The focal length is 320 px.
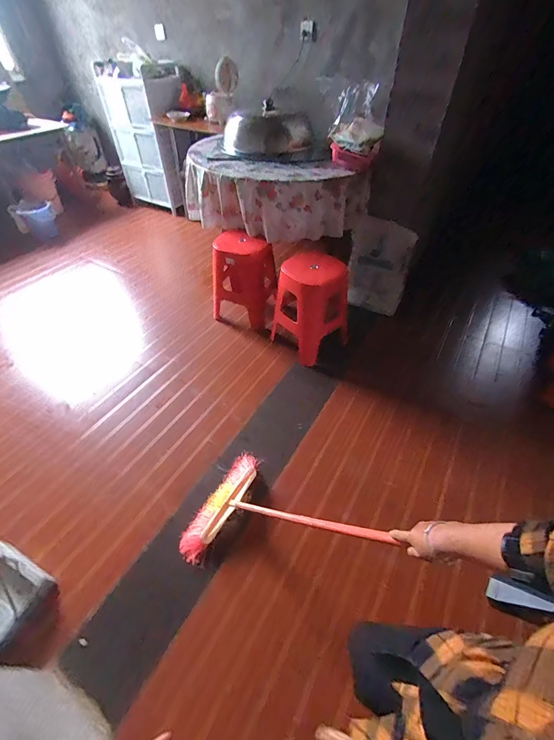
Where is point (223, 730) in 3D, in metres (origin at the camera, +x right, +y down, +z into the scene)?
(-0.145, 0.977, 0.879)

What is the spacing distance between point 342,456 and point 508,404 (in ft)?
3.803

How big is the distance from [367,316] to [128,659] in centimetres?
187.1

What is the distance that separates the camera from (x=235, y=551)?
1149 mm

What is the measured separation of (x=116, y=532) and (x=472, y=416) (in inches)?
74.89

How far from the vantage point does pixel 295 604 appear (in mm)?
1104

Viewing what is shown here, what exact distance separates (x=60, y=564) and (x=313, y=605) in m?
0.893

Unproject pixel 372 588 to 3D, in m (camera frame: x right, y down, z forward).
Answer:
(0.340, 0.776, 1.153)

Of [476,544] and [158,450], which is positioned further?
[158,450]

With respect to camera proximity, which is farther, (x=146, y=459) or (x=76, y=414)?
(x=76, y=414)

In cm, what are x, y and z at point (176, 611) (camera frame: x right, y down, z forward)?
(-35.1, 84.0, 112.7)

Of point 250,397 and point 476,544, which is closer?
point 476,544

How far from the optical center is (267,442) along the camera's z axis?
144.3 cm

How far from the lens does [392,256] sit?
1.823 metres

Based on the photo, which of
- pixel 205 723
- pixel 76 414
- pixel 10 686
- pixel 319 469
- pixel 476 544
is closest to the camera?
pixel 476 544

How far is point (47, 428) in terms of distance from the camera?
4.983 feet

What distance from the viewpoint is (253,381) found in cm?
174.1

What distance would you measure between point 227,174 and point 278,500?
1545 millimetres

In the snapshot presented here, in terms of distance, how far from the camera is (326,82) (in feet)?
5.572

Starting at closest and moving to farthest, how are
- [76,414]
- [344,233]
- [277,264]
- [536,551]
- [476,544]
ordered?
1. [536,551]
2. [476,544]
3. [76,414]
4. [344,233]
5. [277,264]

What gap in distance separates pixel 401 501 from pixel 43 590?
4.297ft

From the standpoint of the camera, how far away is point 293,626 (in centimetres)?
106.8

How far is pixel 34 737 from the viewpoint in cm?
64.6
